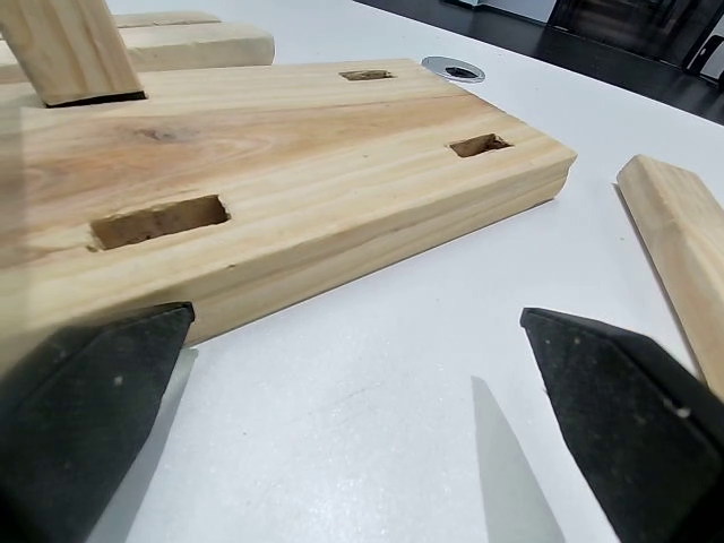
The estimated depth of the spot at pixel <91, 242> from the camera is 9 cm.
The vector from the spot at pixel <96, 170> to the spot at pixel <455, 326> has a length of 13 cm.
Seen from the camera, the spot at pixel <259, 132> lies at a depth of 14 cm.
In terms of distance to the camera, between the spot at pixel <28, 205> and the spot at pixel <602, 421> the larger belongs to the spot at pixel <28, 205>.
